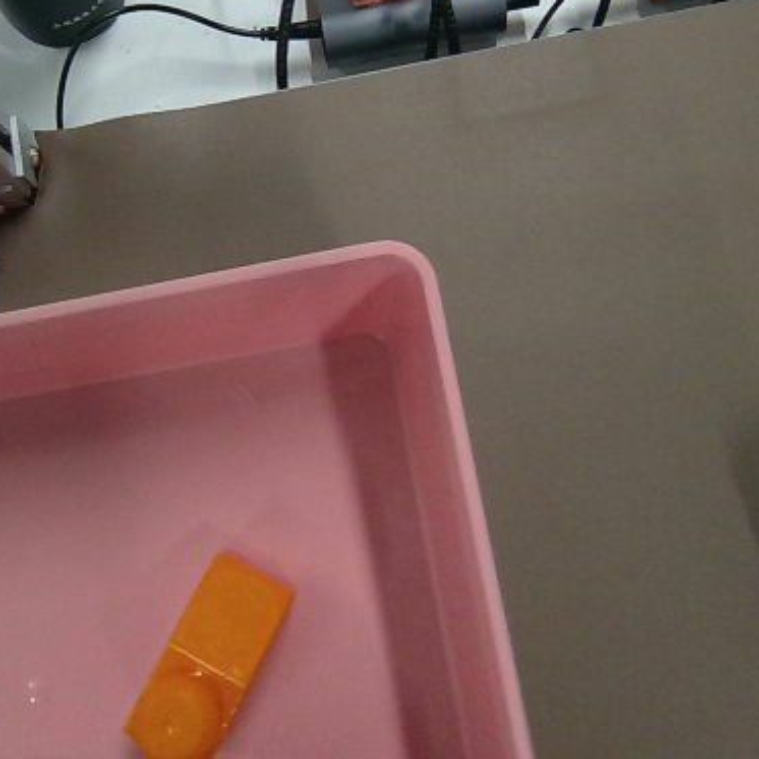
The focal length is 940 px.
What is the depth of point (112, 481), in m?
0.365
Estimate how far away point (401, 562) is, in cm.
35.1
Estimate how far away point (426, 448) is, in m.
0.326
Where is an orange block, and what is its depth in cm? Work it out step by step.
Pixel: (226, 631)
Endpoints: (166, 644), (249, 687)
Apparent span = √((249 - 166)² + (687 - 644)²) = 93 px
Real span ≈ 3.1 cm
Depth = focal length × real span / apparent span = 940 × 3.1 / 93 = 31.3 cm
